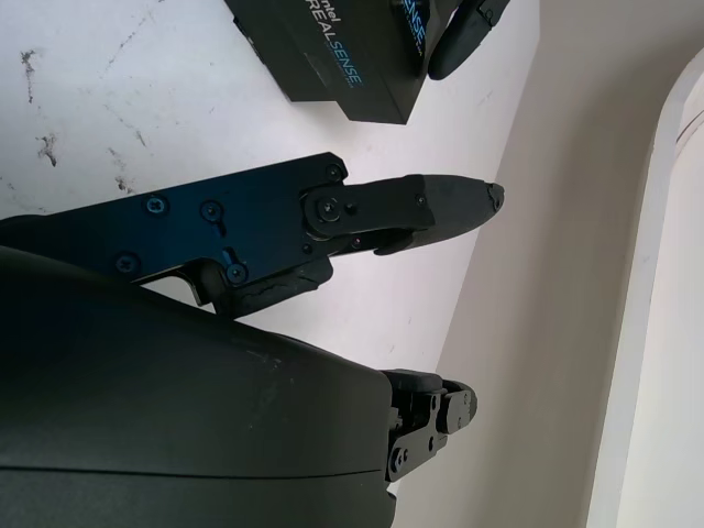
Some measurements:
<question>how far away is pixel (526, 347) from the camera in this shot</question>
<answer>94 cm</answer>
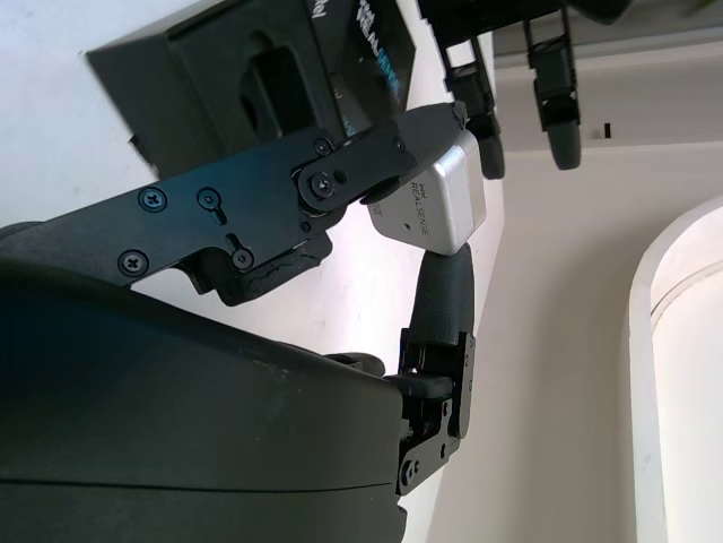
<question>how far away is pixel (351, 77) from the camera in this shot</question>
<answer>23 cm</answer>
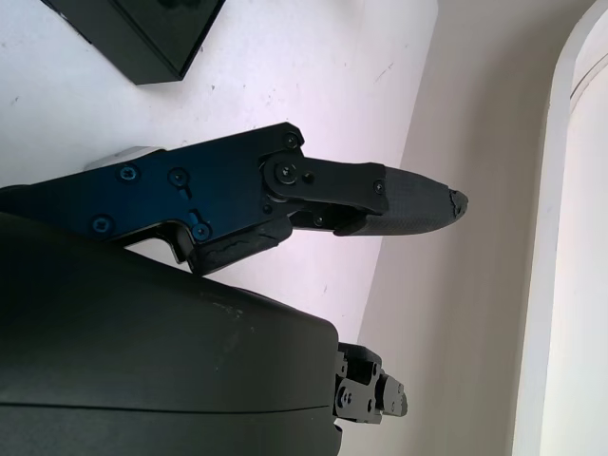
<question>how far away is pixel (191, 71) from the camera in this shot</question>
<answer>25 cm</answer>
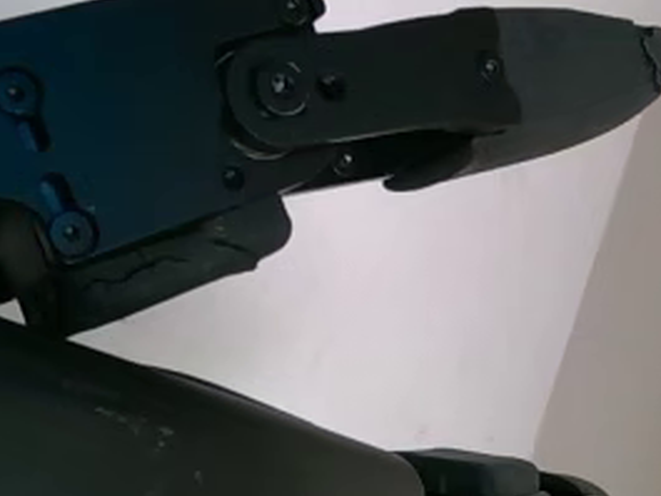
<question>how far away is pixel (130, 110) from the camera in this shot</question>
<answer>8 cm</answer>
